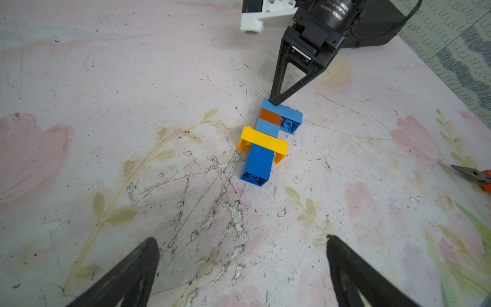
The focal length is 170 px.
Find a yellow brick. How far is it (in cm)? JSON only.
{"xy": [251, 136], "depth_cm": 22.5}
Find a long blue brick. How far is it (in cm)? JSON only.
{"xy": [256, 172], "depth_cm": 20.9}
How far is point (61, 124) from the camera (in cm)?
21.4
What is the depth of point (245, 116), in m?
0.276
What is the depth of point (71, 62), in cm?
25.3
